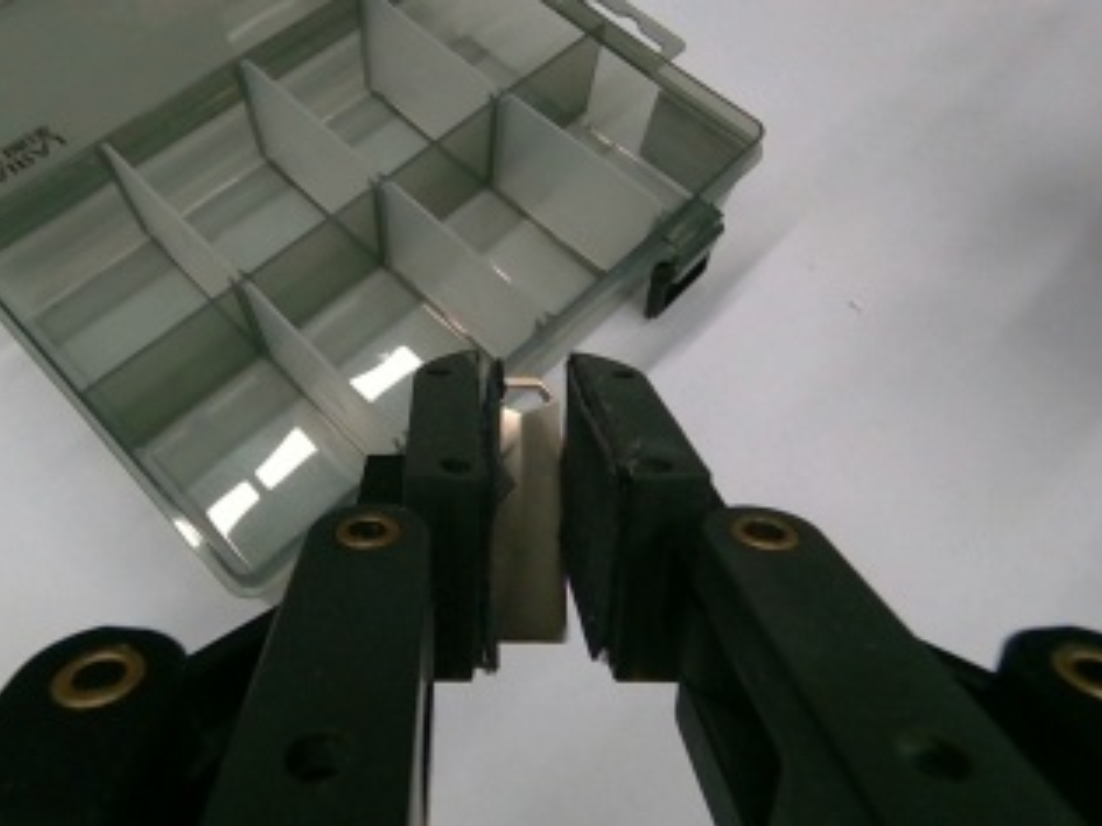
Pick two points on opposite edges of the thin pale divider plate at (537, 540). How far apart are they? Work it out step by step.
Real span ≈ 2.8 cm
Edges: (524, 415), (529, 642)
Span in pixels = √((529 - 524)² + (642 - 415)²) = 227 px
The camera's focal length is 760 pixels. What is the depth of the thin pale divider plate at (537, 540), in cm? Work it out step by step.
Distance from the camera = focal length × real span / span in pixels = 760 × 2.8 / 227 = 9.4 cm
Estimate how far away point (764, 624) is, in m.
0.061
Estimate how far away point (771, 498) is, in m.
0.221
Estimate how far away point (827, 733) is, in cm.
5.1
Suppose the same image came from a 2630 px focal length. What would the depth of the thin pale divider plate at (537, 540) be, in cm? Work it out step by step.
Distance from the camera = focal length × real span / span in pixels = 2630 × 2.8 / 227 = 32.4 cm
